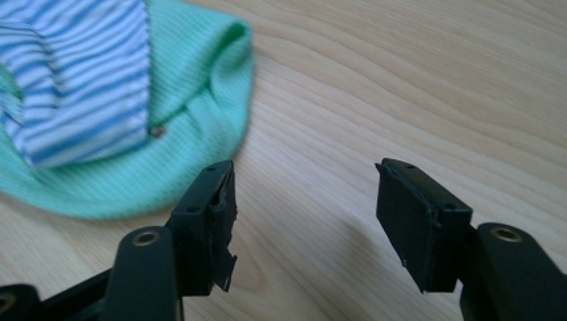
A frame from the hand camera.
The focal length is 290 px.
Relative to the camera, the spot at pixel 449,280 sits at a depth of 7.1 cm.
Measured from the camera, the closer of the spot at pixel 22,46 and the spot at pixel 363,22 is the spot at pixel 22,46.
Measured from the camera, the spot at pixel 55,60 is 14.4 cm away.
Seen from the camera, of the spot at pixel 103,187 and the spot at pixel 504,83 the further one is the spot at pixel 504,83.
